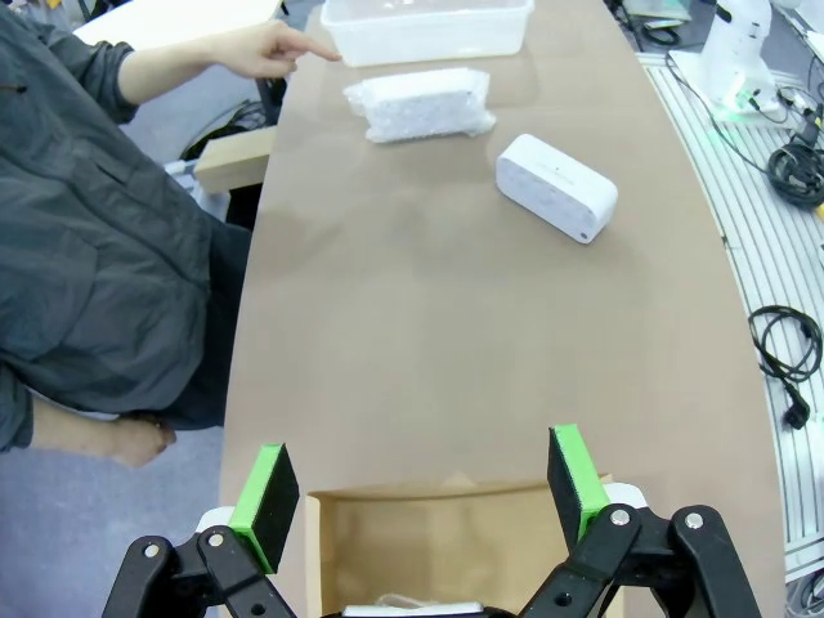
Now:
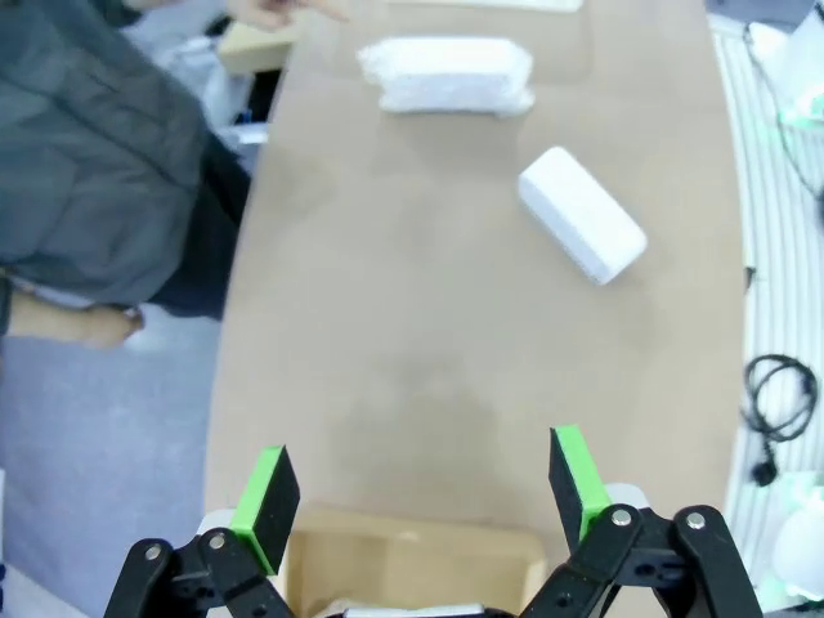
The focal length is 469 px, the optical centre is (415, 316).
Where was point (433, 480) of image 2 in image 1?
[467, 454]
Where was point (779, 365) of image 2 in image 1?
[775, 316]
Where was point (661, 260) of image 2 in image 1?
[636, 221]
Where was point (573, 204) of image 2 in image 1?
[547, 169]
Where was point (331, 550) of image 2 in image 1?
[364, 555]
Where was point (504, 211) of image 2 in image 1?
[488, 204]
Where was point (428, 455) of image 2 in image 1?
[457, 428]
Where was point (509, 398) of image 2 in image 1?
[527, 358]
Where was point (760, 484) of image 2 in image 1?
[794, 426]
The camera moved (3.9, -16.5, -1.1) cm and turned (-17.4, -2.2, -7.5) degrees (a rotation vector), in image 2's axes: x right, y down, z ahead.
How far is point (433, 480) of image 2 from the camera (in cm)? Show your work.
Match in image 1: (467, 454)
Lens distortion: small
Without the rotation = (467, 454) rotated by (17.4, 2.2, 7.5) degrees = (474, 315)
Disparity in y = 315 - 480 = -165 px
Pixels from centre = 315 - 316 = -1 px
Depth = (focal length * move down - pixels from centre * move ahead) / disparity = (469 * (-16.5) - (-1) * (-1.1)) / (-165) = (-7738.5 - 1.1) / (-165) = -7739.6 / (-165) = 46.9 cm
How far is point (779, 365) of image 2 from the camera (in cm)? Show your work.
Match in image 1: (775, 316)
Lens distortion: too large to triangulate
Estimated depth ~ 54.7 cm
